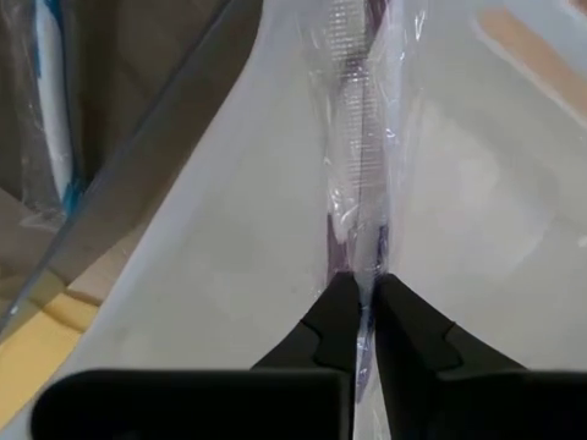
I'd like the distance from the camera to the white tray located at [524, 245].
0.159 meters.

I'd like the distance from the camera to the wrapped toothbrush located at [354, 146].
0.153 meters.

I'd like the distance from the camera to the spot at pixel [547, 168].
0.150 meters.

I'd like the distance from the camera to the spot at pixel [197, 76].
0.155 meters.

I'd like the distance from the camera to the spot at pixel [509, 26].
0.139 meters.

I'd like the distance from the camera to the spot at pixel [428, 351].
0.062 meters.

